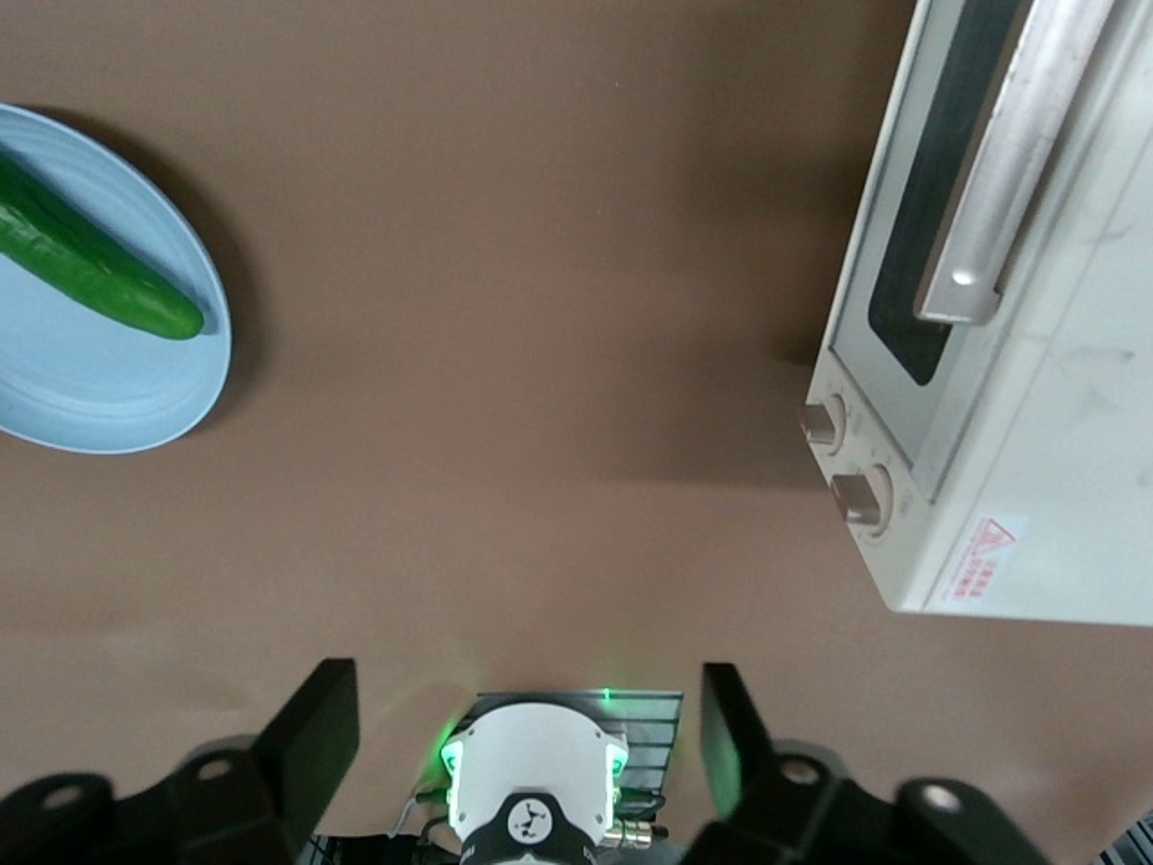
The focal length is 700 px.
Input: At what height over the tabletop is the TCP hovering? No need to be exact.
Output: The drop is 332 mm.
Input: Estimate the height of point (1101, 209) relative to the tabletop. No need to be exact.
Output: It's 208 mm up.
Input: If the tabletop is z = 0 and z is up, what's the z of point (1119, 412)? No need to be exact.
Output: Its height is 209 mm.
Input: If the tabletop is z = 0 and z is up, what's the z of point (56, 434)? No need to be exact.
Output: It's 20 mm up.
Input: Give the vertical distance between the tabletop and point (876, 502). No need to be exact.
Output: Its height is 162 mm.
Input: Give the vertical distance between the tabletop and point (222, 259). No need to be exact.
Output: Its height is 0 mm.
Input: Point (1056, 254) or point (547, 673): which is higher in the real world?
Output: Point (1056, 254) is higher.
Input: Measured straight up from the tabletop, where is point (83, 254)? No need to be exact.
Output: Its height is 36 mm.
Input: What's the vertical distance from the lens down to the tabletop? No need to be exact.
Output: It's 434 mm up.
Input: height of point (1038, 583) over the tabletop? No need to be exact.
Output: It's 207 mm up.
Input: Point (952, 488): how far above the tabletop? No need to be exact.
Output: It's 204 mm up.
